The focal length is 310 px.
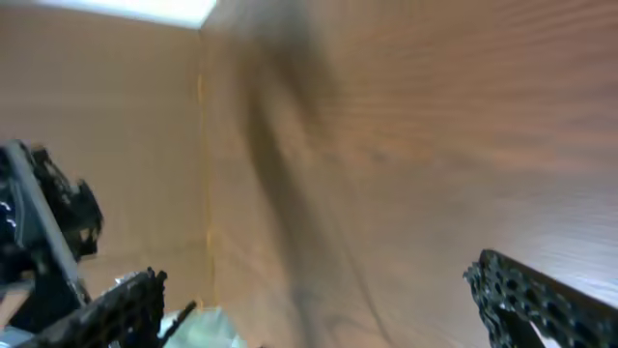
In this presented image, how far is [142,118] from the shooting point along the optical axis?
0.794 metres

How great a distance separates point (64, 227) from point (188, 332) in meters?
0.708

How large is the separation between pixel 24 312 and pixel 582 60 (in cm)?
53.2

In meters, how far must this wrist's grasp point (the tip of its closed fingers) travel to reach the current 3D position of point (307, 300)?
0.379

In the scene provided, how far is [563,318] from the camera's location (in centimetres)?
6.2

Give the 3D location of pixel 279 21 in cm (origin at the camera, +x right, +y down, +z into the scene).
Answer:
(-3.8, -21.6, 44.6)

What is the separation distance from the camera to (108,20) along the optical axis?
2.432 feet

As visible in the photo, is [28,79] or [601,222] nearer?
[601,222]

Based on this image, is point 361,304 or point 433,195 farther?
point 361,304

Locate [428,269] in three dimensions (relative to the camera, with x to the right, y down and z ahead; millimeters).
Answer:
(102, 81, 261)

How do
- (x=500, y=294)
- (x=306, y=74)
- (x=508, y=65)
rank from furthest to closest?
(x=306, y=74) > (x=508, y=65) > (x=500, y=294)

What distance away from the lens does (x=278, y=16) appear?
1.469 ft

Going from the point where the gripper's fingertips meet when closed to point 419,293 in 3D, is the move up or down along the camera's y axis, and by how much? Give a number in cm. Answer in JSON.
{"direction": "down", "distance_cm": 7.0}

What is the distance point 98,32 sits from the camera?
735mm

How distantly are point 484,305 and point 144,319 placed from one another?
0.321ft

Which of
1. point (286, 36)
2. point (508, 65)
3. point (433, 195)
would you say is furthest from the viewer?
point (286, 36)

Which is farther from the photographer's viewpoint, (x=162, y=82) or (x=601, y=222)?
(x=162, y=82)

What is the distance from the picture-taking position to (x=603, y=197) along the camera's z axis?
6.37 inches

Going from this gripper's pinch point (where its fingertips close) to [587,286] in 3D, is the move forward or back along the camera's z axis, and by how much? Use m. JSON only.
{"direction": "forward", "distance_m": 0.076}

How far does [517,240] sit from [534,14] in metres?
0.137

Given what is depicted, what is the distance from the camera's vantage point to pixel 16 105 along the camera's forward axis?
0.673 metres

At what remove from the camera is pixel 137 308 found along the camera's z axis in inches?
3.31

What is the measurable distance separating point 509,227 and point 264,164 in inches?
15.54

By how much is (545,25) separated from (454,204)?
12.5 cm

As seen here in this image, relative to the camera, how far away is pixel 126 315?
0.261ft

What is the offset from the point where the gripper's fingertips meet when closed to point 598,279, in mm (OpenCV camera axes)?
(157, 23, 72)

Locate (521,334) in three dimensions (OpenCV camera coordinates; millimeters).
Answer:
(55, 41, 79)
